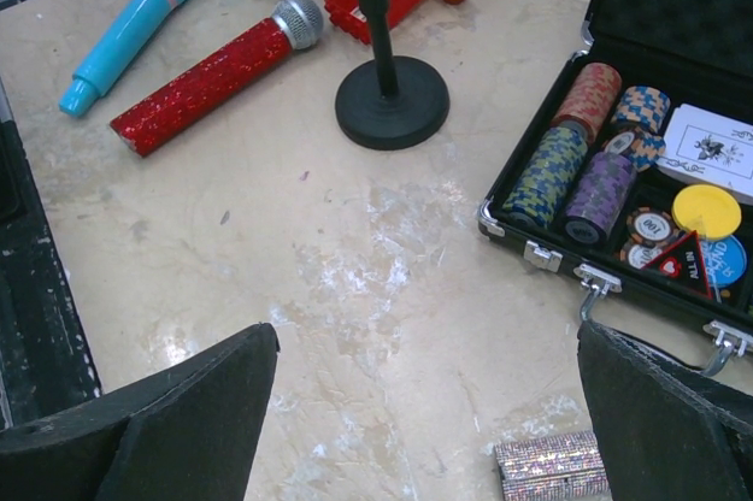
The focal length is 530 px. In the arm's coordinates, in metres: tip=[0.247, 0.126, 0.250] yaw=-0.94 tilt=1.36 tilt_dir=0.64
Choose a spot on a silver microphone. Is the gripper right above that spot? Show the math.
Silver microphone: at (551, 470)
Where the gripper would land: (447, 493)
Offset right in the image ≈ 0.064 m
Offset up in the image ≈ 0.006 m
Image right, in the arm's axes = (cos(yaw), sin(yaw)) = (cos(-0.94), sin(-0.94)) = (0.590, -0.808)
Image up, in the arm's axes = (-sin(yaw), cos(yaw)) = (0.808, 0.590)
Move = offset right * image right + offset up * image up = 0.064 * (0.590, -0.808) + 0.006 * (0.808, 0.590) = (0.043, -0.048) m
Goal = tip + move = (0.247, 0.126) + (0.043, -0.048) = (0.290, 0.078) m
Length of the move = sqrt(0.043^2 + (-0.048)^2) = 0.064 m
Lined up (within 0.02 m)? 0.064 >= 0.02, so no
